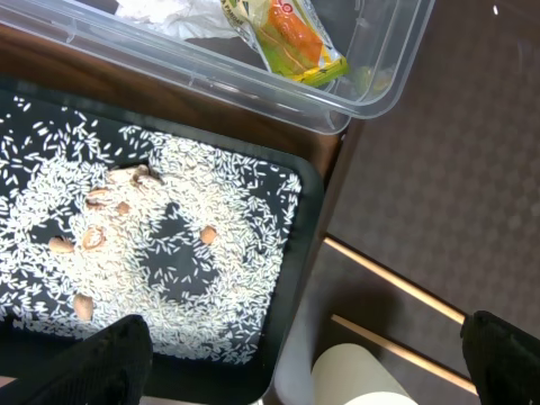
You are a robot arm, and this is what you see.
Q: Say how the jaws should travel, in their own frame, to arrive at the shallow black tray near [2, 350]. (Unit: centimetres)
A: left 21.3, down 13.4, forward 11.3
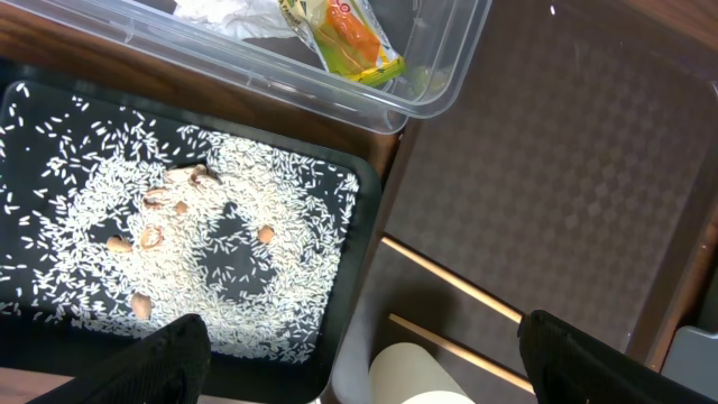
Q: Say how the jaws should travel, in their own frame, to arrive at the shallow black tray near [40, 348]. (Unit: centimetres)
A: left 22.5, down 13.1, forward 11.1
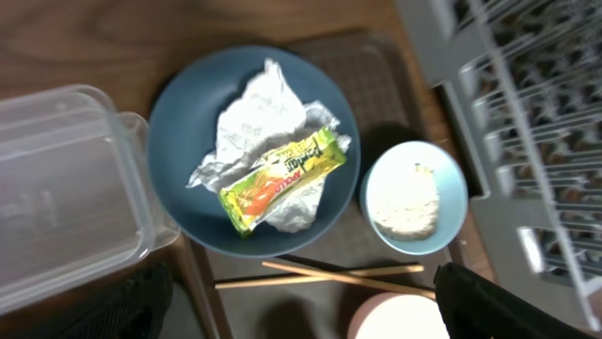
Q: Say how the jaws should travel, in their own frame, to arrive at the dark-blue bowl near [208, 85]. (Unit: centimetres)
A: left 9.5, up 1.4, forward 24.3
